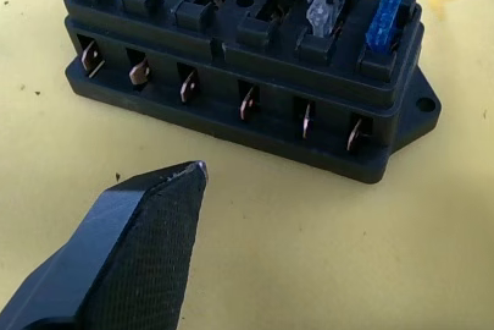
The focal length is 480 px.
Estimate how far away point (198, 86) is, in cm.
13.2
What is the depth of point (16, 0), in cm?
16.7
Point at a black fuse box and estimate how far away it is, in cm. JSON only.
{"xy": [192, 37], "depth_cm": 12.0}
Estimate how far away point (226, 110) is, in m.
0.132
